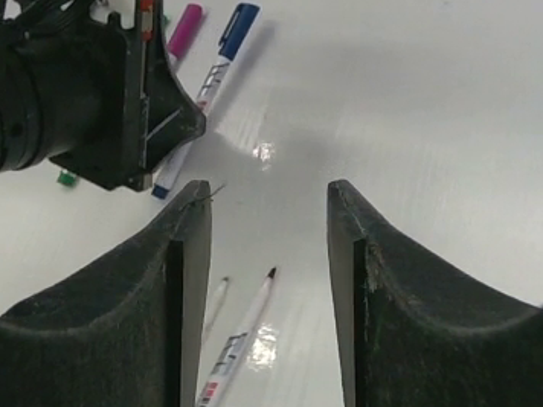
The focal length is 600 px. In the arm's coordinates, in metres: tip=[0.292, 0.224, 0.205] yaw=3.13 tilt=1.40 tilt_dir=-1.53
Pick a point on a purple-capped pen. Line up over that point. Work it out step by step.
Purple-capped pen: pixel (186, 29)
Where the gripper would land: (383, 328)
Error right in the image ~ -0.118 m
Error up in the image ~ 0.209 m
Image right, in the arm's axes = (cos(yaw), sin(yaw)) = (cos(3.13), sin(3.13)) = (-1.000, 0.012)
Image up, in the arm's axes = (-sin(yaw), cos(yaw)) = (-0.012, -1.000)
Move = error right * image right + error up * image up = -0.118 * (-1.000, 0.012) + 0.209 * (-0.012, -1.000) = (0.115, -0.210) m
Goal = tip + move = (0.292, 0.224) + (0.115, -0.210) = (0.407, 0.014) m
Length of the move = sqrt(0.115**2 + (-0.210)**2) = 0.239 m
Lined up already (within 0.02 m)? 0.239 >= 0.02, so no
